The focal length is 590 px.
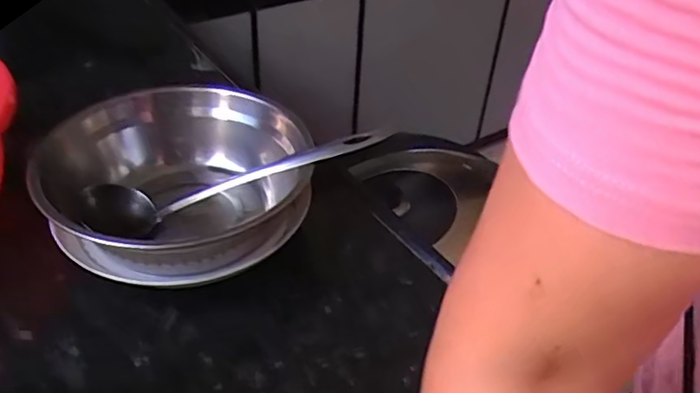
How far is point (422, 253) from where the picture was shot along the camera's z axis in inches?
19.15

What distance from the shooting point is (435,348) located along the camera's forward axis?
26.5 cm

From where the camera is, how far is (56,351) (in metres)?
0.403

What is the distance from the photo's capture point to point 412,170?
94.0cm

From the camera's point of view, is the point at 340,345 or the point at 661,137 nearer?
the point at 661,137

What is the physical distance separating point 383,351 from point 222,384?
0.112 metres

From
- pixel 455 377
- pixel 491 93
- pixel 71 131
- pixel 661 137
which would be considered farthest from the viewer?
pixel 491 93

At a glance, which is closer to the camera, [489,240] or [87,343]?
[489,240]

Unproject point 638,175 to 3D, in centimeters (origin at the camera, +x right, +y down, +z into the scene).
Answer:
(8.6, -0.6, 17.6)

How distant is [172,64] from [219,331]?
2.512ft

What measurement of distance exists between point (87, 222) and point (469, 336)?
331 millimetres

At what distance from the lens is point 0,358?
39.2 cm

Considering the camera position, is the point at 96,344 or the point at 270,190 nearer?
the point at 96,344

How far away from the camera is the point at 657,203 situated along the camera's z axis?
0.584ft

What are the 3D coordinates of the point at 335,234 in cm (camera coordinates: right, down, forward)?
(-1.2, 3.1, 48.4)

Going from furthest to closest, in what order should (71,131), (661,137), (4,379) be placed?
(71,131) > (4,379) > (661,137)

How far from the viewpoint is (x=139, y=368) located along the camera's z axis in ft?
1.293

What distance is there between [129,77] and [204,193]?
69.7cm

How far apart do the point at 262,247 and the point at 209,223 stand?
5.8 centimetres

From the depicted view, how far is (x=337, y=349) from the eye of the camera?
413mm

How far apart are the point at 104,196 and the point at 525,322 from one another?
1.218ft

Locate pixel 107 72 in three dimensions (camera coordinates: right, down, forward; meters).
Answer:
(-0.428, -0.220, 1.049)

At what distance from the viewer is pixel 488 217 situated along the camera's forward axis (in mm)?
253
